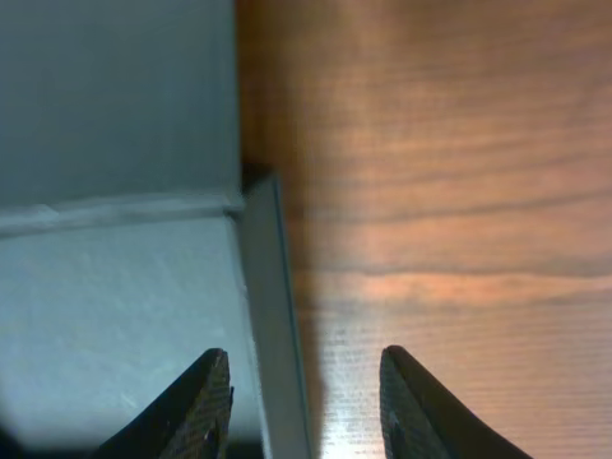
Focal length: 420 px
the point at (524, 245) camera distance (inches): 7
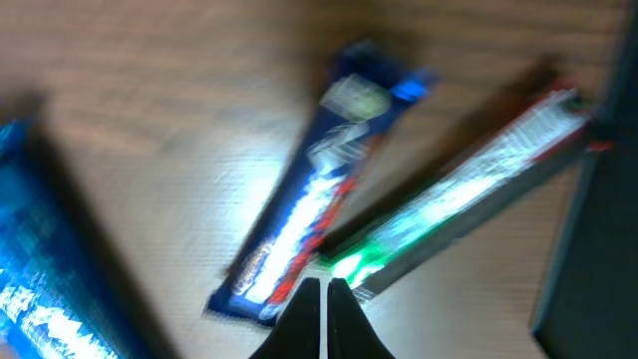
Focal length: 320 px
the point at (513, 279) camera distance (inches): 7
